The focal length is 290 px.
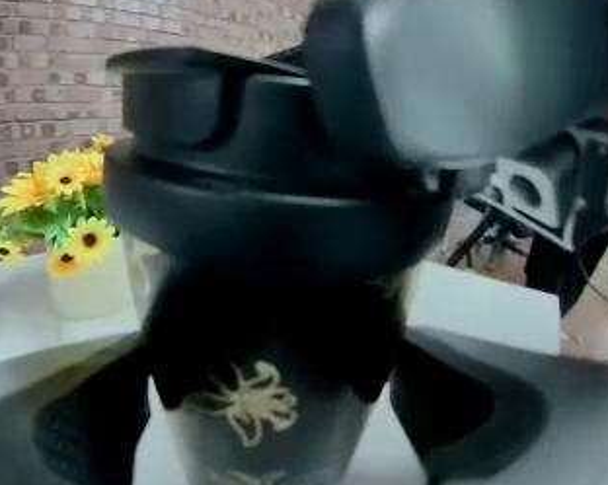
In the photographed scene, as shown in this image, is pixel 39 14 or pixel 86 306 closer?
pixel 86 306

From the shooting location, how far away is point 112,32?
0.726m

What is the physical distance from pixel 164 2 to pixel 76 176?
3.658 ft

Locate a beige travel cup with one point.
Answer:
(256,484)

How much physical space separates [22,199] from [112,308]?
5.77 inches

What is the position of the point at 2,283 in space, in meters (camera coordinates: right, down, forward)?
(-0.385, 0.074, 0.268)

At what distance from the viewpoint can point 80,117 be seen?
2.489 feet

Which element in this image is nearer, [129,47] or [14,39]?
[14,39]

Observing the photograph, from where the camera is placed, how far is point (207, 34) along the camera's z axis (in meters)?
1.007

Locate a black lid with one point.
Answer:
(256, 193)

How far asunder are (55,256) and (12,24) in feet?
3.304

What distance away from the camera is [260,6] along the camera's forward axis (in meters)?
1.156

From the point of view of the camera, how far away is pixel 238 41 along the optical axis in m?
1.133

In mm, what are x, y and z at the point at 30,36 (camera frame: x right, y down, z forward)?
(-855, -630, 530)

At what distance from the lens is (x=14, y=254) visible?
18.9 cm

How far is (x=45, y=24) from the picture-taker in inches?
21.68

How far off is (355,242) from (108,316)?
1.019ft

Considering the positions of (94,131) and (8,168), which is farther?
(94,131)

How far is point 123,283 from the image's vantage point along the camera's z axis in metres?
0.287
